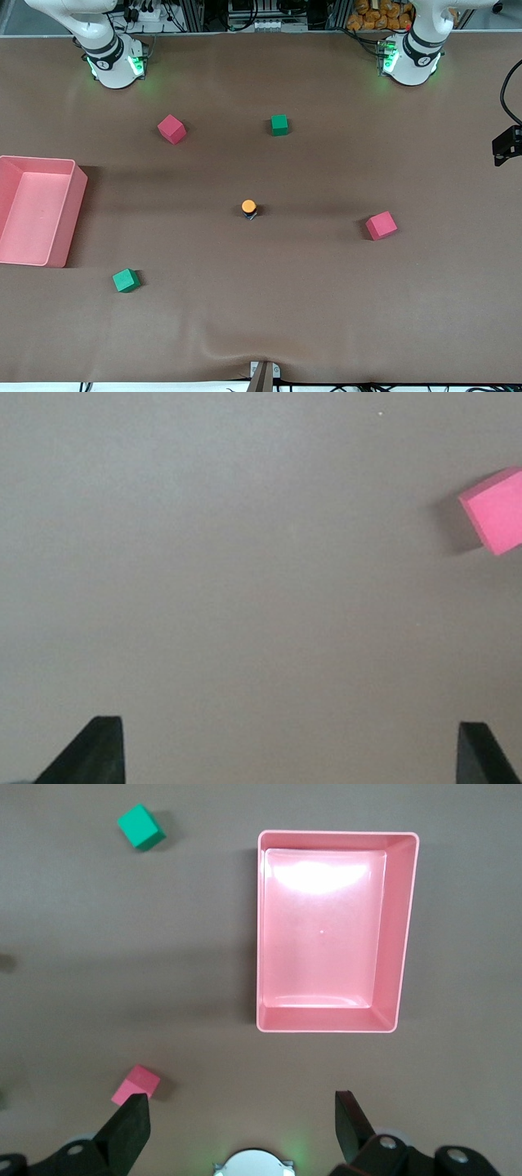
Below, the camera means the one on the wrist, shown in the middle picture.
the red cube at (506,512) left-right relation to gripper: right
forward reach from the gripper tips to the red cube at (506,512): 14.2 in
